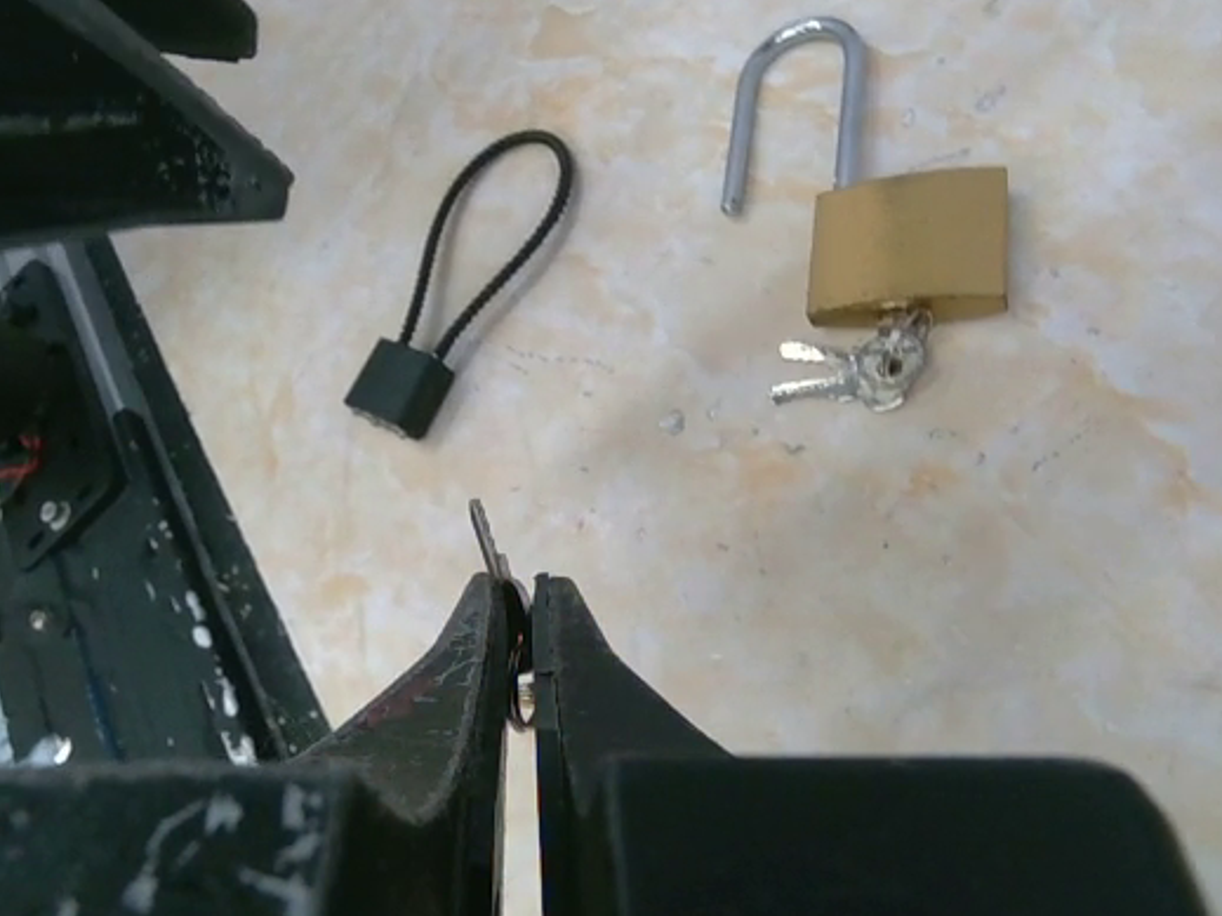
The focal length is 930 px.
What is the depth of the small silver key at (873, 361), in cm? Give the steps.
True size ≈ 4.2 cm
Opposite edges: (792, 361), (924, 361)
Apparent size = 924 - 792 = 132 px
Distance = focal length * true size / apparent size = 930 * 4.2 / 132 = 29.6 cm
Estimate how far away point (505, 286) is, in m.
0.36
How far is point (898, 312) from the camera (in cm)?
27.4
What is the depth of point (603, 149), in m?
0.37
